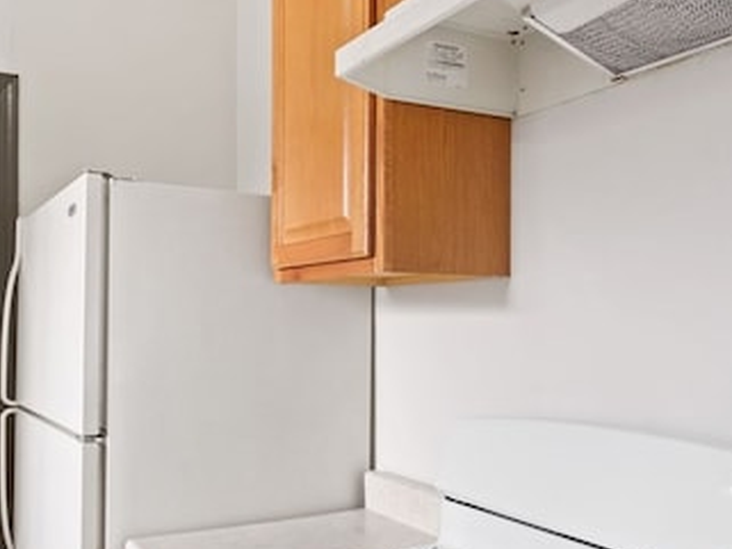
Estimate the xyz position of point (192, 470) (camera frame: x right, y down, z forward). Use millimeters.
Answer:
(-389, 440, 1695)

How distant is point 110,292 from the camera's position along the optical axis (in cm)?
161

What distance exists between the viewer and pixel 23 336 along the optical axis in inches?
83.0

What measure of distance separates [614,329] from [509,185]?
0.38 m

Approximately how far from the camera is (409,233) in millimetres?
1486

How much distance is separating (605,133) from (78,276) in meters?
1.07

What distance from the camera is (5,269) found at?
2.26 metres

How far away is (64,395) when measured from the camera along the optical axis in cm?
168

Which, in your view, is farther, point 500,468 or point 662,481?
point 500,468

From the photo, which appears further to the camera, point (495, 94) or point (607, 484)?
point (495, 94)

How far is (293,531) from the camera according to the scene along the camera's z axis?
1704 millimetres

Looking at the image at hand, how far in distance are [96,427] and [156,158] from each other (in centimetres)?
120

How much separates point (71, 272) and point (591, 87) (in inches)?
43.6

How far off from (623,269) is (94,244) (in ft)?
3.37

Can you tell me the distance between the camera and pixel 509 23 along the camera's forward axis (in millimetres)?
1474

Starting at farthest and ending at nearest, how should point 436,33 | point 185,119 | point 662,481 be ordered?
1. point 185,119
2. point 436,33
3. point 662,481

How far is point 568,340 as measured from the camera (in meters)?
1.48

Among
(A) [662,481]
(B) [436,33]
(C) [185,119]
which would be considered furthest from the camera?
(C) [185,119]

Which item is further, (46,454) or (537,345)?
(46,454)

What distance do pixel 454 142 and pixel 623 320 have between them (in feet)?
1.52

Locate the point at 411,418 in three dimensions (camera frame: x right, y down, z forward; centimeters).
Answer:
(10, 34, 185)

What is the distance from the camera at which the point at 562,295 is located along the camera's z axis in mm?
1497

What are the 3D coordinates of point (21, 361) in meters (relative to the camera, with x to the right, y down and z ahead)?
(-0.99, 0.25, 2.13)
